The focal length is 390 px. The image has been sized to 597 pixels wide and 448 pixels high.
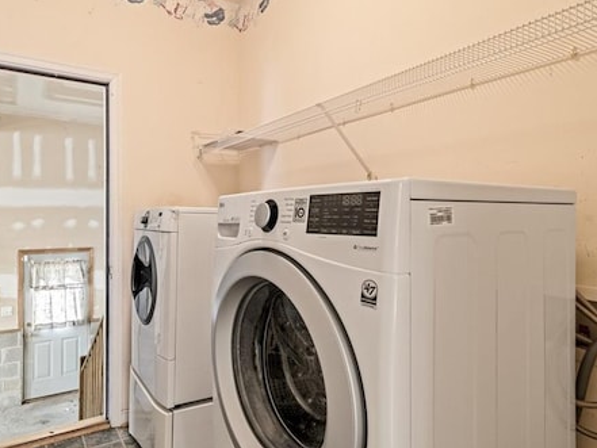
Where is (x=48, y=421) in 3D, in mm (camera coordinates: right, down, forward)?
(-2424, 1913, 3496)

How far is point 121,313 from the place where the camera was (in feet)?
6.89

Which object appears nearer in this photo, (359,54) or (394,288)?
(394,288)

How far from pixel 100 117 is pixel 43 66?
2295 millimetres

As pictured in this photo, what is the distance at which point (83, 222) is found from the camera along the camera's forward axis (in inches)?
161

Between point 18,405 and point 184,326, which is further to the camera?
point 18,405

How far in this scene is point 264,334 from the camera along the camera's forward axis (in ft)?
3.84

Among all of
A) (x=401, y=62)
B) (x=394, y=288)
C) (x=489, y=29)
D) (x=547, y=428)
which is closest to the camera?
(x=394, y=288)

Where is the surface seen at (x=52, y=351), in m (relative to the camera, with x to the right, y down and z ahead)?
(-2.71, 1.40, 3.98)

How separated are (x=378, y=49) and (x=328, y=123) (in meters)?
0.37

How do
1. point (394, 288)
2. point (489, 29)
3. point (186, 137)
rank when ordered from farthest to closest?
point (186, 137), point (489, 29), point (394, 288)

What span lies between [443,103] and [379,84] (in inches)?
9.2

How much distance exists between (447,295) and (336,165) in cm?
118

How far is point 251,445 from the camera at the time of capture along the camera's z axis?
106cm

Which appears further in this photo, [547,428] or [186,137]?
[186,137]

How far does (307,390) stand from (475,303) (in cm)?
51

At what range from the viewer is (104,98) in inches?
85.6

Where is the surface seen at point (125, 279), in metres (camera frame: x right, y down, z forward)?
(-0.99, 0.32, 2.11)

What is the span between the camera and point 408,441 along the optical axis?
0.69 metres

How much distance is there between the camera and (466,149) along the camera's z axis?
4.48 feet

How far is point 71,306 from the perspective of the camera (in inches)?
160

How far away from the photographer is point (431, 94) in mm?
1448

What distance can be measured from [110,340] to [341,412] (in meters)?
1.79
